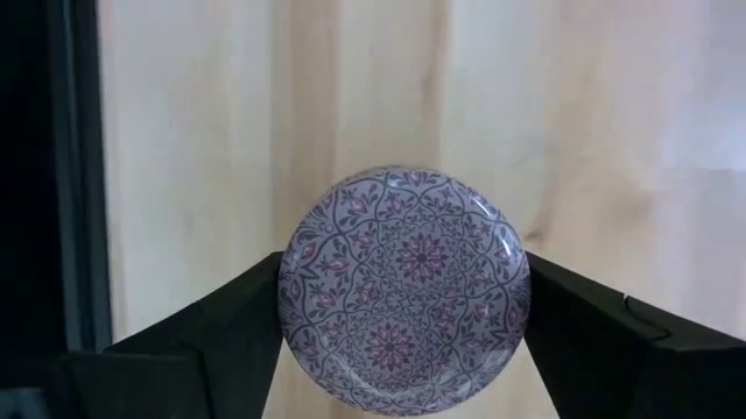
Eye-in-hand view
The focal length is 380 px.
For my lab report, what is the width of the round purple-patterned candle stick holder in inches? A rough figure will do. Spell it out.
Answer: two inches
